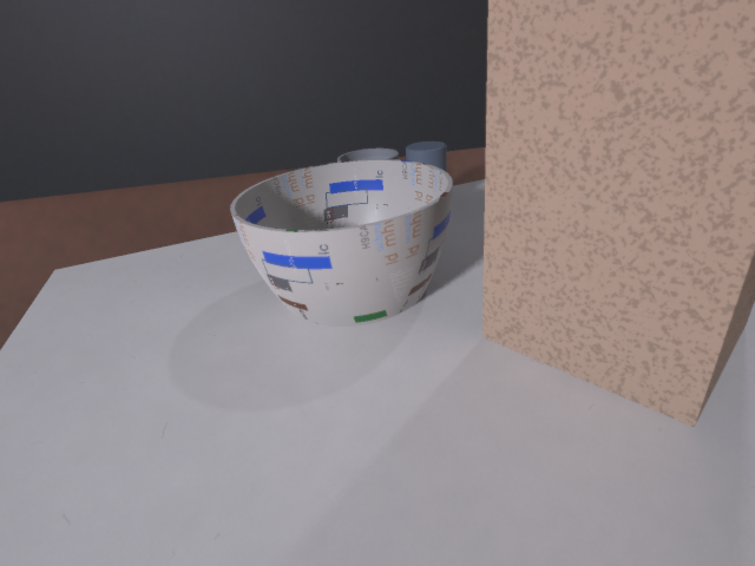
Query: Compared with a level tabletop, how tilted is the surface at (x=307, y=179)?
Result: 86°
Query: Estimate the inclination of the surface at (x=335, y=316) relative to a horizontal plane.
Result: 67°
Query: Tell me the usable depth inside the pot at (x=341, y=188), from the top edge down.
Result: 56 mm
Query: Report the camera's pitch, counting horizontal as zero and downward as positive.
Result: 29°
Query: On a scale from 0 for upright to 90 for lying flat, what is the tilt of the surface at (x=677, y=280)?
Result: 0°
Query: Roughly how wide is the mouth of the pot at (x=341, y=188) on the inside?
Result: 110 mm
